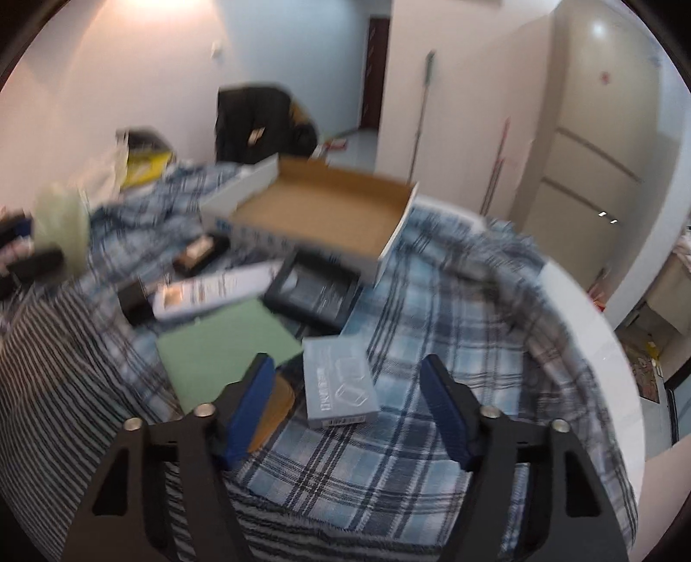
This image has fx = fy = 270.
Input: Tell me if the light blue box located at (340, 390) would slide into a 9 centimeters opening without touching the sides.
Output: Yes
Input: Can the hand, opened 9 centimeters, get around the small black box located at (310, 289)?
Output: Yes
